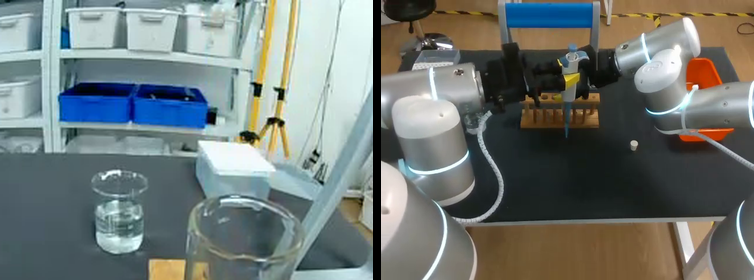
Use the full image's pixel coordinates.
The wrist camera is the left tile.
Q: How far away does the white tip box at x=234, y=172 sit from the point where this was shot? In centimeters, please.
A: 46.1 centimeters
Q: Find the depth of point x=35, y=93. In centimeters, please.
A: 180.6 centimeters
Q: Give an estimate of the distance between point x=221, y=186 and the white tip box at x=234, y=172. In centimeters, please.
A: 3.0 centimeters
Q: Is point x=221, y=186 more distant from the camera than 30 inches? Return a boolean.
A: False
